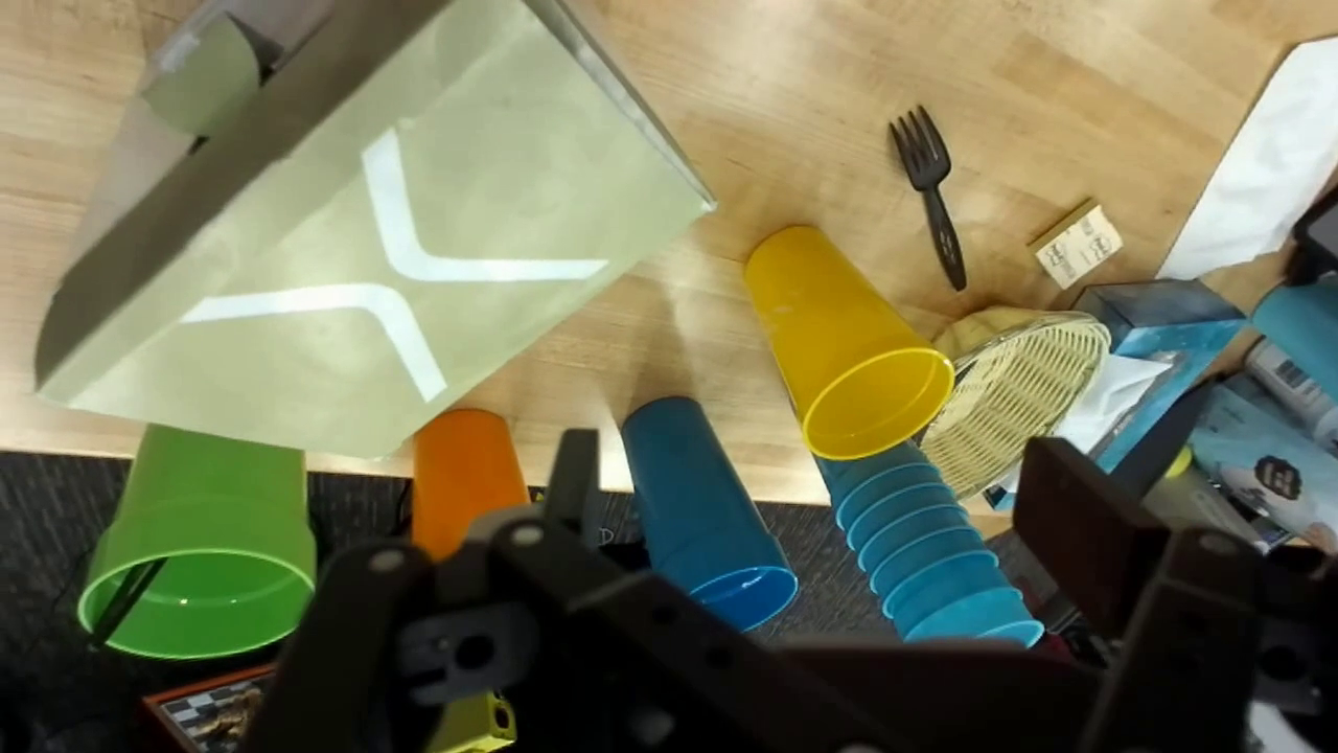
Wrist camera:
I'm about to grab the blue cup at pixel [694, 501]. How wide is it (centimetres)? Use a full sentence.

The blue cup at pixel [694, 501] has a width of 7.4 cm.

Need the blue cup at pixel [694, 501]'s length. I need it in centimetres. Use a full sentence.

At its longest, the blue cup at pixel [694, 501] measures roughly 16.9 cm.

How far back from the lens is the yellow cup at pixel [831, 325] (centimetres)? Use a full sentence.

The yellow cup at pixel [831, 325] has a depth from the camera of 40.7 cm.

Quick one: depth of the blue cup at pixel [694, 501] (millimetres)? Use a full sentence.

The camera sees the blue cup at pixel [694, 501] at a depth of 490 mm.

